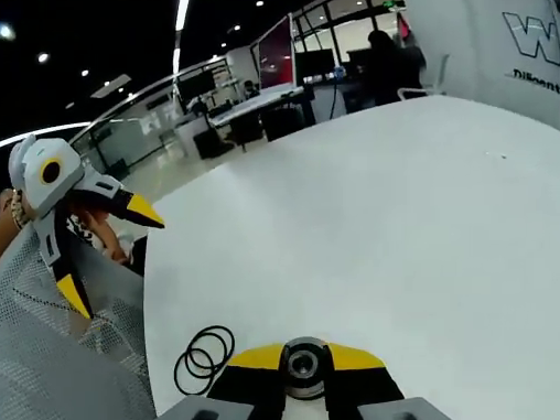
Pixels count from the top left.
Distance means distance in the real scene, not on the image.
Operator: how far between the spot at (185, 324) and the spot at (407, 351)
A rough figure will do.
Robot: The straight-line distance between the spot at (185, 324) and the spot at (407, 351) is 19 centimetres.
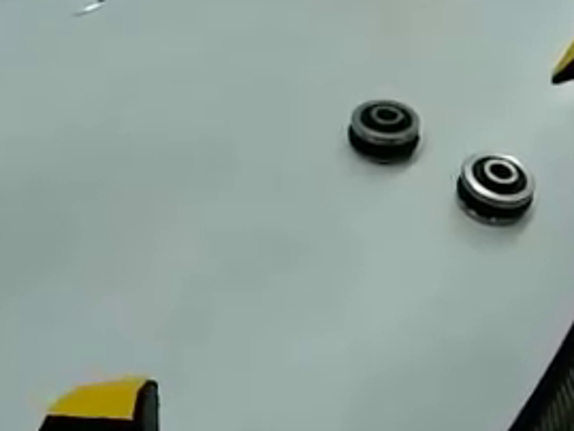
Operator: how far between the spot at (464, 348) and the spot at (124, 188)
A rough figure will do.
Robot: The straight-line distance between the spot at (464, 348) and the spot at (124, 188) is 21 centimetres.
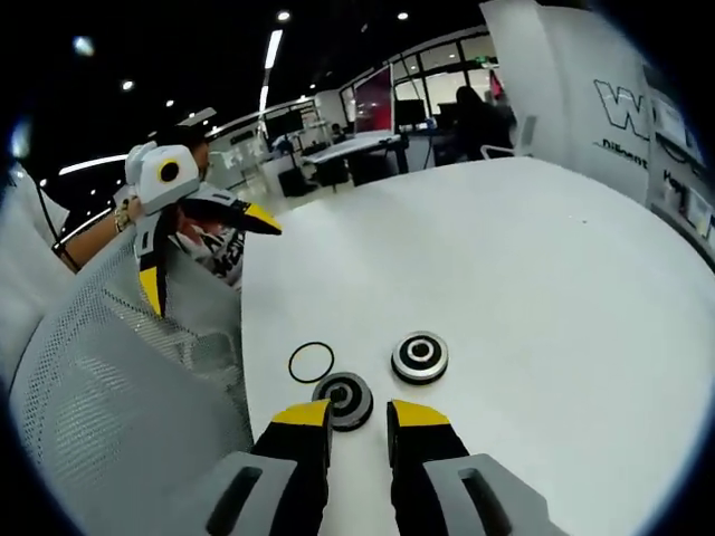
Operator: how far between the spot at (223, 142) and the spot at (349, 267)
A rough figure will do.
Robot: The straight-line distance between the spot at (223, 142) and the spot at (349, 267) is 526 centimetres.
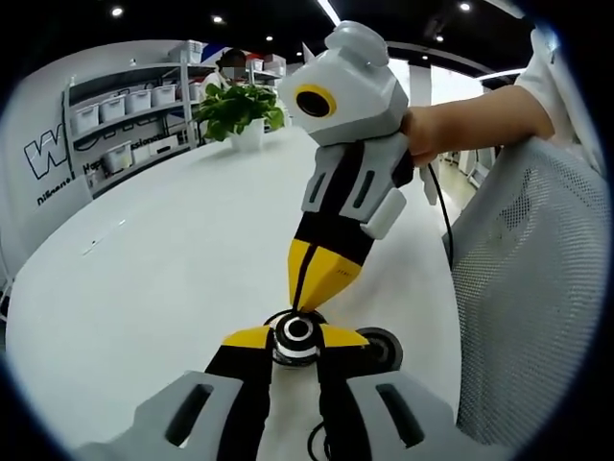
Operator: how far between the spot at (262, 323) and the spot at (169, 120)
A rough figure will do.
Robot: The straight-line distance between the spot at (262, 323) and the spot at (169, 120) is 301 centimetres.
